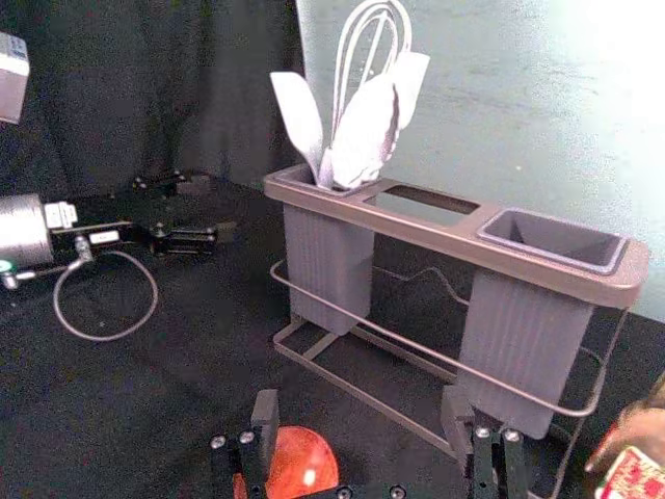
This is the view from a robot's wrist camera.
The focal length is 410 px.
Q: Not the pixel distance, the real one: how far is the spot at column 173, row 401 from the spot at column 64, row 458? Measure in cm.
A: around 7.8 centimeters
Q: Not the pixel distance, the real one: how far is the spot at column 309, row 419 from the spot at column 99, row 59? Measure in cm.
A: around 70.9 centimeters
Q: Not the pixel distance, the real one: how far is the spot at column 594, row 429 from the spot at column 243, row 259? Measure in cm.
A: around 38.9 centimeters
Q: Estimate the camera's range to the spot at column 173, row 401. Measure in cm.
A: around 32.7 centimeters
